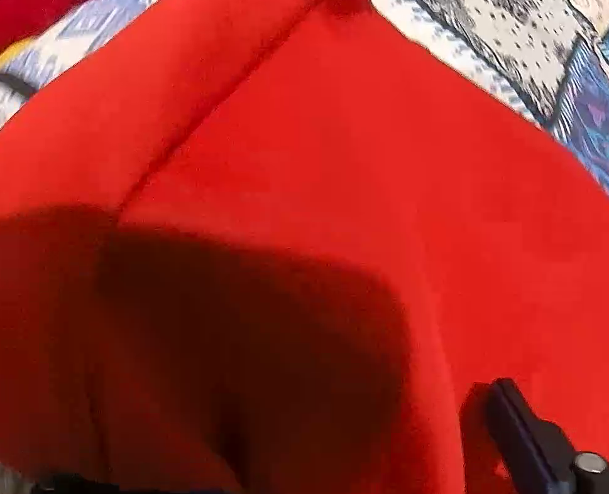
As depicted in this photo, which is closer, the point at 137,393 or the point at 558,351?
the point at 137,393

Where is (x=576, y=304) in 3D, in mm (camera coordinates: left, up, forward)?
(-105, -21, 122)

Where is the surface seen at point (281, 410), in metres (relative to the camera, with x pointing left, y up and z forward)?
(0.007, -0.041, 0.091)

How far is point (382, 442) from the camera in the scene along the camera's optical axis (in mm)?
84

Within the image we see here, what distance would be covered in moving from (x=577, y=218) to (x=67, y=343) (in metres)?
0.196

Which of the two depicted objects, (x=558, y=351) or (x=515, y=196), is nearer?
(x=558, y=351)

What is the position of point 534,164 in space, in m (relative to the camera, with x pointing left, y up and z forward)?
(-0.107, 0.042, 0.157)

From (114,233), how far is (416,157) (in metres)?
0.106

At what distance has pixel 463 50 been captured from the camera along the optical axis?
0.218 metres

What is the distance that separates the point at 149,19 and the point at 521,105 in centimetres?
23.1

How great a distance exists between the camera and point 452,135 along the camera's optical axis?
0.499ft

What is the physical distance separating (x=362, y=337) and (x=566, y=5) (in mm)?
467

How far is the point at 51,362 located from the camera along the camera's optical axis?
0.244ft

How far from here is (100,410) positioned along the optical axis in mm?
78

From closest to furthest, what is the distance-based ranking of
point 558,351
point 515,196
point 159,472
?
point 159,472
point 558,351
point 515,196

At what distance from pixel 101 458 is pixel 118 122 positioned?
0.270ft

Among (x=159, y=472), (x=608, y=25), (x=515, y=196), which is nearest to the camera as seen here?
(x=159, y=472)

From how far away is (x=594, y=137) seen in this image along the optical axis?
10.47 inches

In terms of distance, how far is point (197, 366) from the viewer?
0.089m

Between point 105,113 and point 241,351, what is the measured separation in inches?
2.75

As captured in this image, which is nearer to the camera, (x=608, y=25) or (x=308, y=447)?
(x=308, y=447)

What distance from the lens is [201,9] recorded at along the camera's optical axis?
0.099 meters

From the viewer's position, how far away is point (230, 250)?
0.300ft
